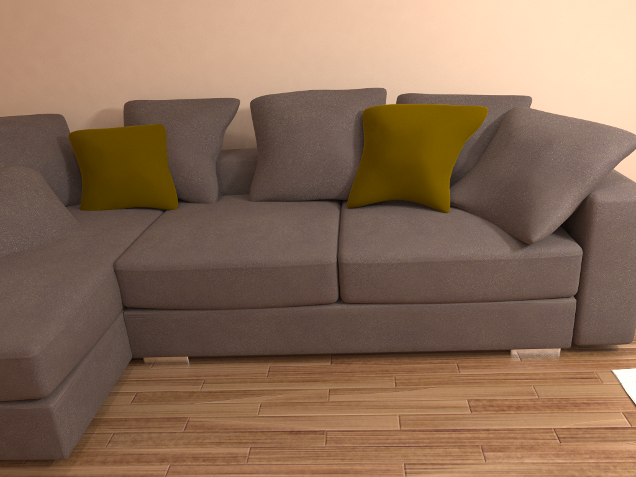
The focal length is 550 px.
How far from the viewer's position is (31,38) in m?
3.49

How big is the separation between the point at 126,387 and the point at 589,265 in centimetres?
209

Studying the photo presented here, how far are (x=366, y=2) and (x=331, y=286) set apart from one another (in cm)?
186

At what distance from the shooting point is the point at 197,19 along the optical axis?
133 inches

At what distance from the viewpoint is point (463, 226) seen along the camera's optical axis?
2.49m

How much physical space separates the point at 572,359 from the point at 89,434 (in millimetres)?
2094

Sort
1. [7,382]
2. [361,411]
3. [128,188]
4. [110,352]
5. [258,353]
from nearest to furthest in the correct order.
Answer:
[7,382]
[361,411]
[110,352]
[258,353]
[128,188]

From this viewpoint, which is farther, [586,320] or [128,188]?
[128,188]

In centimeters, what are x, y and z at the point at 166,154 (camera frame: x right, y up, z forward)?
(-86, 48, 312)

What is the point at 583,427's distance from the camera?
2075 millimetres

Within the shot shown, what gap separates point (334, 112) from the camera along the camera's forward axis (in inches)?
117

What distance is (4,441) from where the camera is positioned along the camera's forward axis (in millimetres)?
2002

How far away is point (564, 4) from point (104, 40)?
9.20 ft

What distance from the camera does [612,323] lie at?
2.39 meters

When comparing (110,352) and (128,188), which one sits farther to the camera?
(128,188)

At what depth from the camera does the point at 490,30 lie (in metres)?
3.31

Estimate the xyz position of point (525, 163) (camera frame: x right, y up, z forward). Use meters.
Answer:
(0.91, 0.33, 2.41)

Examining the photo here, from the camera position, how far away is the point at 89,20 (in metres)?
3.43

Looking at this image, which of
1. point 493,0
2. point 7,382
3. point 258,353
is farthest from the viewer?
point 493,0

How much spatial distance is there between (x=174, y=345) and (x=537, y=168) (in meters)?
1.81

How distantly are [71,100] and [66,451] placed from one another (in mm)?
2436

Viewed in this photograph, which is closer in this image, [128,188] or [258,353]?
[258,353]

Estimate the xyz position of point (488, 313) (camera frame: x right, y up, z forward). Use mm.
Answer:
(746, -330, 2409)
